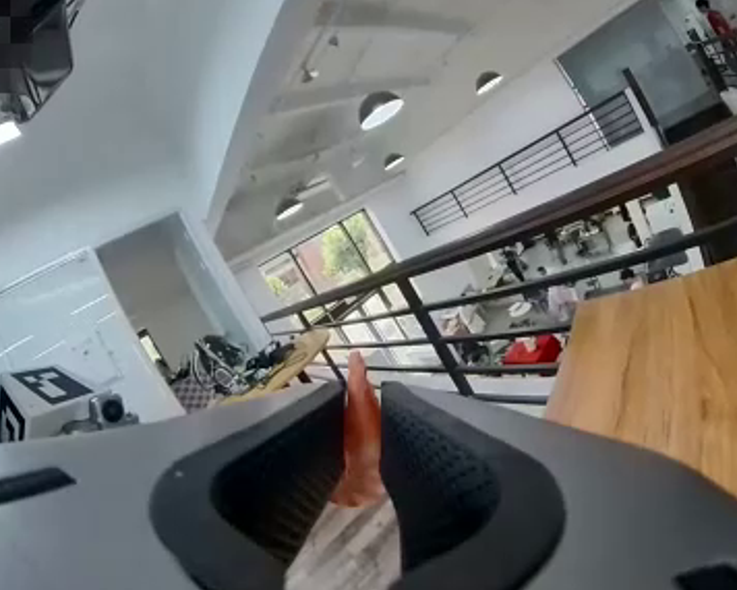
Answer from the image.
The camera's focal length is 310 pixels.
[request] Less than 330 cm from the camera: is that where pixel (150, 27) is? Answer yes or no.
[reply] Yes
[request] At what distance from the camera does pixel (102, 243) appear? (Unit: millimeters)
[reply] 2041
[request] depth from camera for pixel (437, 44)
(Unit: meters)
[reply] 3.748
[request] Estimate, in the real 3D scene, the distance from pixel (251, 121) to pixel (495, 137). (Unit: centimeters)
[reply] 512.8
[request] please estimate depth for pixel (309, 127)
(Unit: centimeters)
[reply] 441.1
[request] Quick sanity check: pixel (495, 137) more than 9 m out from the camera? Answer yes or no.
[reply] No
